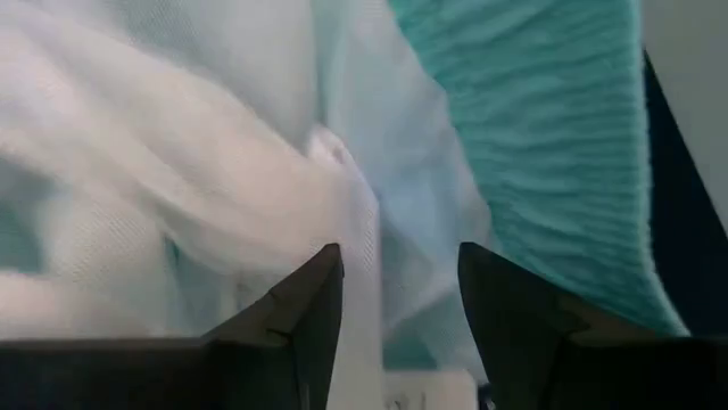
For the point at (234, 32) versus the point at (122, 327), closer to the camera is the point at (122, 327).
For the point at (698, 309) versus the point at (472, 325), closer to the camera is the point at (472, 325).
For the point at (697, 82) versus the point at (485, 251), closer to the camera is the point at (485, 251).
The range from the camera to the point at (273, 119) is 14.4 cm.
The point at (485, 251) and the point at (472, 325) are 1.9 cm apart.
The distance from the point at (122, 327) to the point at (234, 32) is 11.4 cm.
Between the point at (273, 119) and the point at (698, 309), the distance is 22.0 cm.
